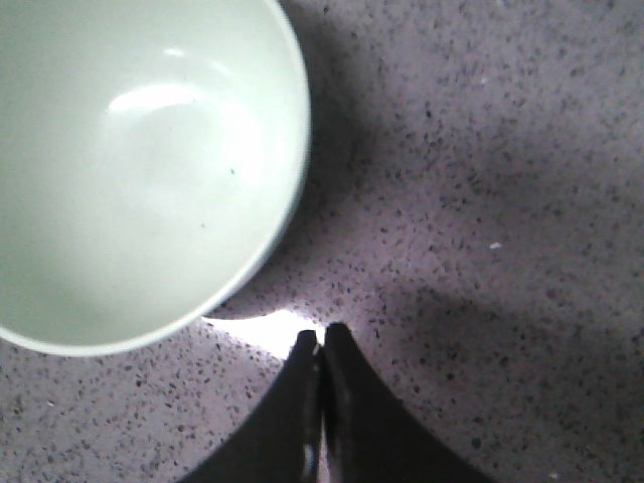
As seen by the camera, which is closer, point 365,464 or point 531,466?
point 365,464

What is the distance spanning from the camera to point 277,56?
15.6 cm

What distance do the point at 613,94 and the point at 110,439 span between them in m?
0.23

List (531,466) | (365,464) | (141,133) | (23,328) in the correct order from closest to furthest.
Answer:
(365,464), (23,328), (531,466), (141,133)

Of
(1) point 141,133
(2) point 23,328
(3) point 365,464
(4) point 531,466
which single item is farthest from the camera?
(1) point 141,133

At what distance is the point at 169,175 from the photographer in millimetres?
195

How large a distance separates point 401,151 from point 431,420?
0.10m

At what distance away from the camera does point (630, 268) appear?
167mm

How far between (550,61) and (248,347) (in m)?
0.15

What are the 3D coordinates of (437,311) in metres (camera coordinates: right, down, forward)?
(0.042, 0.029, 0.178)

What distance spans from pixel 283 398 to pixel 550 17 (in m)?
0.17

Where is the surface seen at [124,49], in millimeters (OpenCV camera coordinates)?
(-71, -65, 181)

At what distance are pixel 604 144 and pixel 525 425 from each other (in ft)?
0.33

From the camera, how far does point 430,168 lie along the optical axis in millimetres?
184

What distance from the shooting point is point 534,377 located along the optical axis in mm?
169

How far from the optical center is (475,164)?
7.12 inches

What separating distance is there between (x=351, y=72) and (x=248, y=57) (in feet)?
0.14

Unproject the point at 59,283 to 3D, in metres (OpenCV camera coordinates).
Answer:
(-0.088, 0.018, 0.169)

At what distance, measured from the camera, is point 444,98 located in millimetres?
186

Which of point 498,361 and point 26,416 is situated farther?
point 26,416

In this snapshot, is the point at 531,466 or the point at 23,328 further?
the point at 531,466

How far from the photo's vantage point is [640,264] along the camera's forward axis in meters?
0.17

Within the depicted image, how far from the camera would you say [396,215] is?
0.18 m
